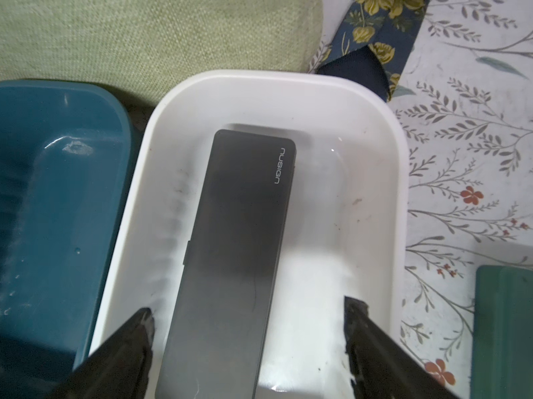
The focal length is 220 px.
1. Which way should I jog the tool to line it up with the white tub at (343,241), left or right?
right
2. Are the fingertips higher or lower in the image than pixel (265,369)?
higher
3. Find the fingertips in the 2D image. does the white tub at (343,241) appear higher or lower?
higher
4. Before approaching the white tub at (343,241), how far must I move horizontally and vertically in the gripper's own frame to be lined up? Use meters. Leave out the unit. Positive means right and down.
0.076, 0.024
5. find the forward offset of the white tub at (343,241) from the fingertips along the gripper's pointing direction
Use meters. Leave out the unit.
0.084
